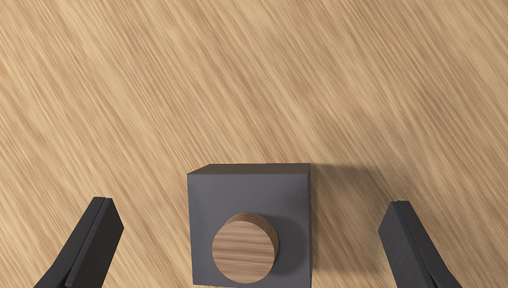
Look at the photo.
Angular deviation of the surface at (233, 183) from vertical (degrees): 90
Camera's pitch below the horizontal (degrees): 77
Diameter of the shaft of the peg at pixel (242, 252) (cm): 3.1
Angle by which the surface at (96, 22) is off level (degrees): 0
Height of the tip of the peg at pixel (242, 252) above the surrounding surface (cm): 1.4
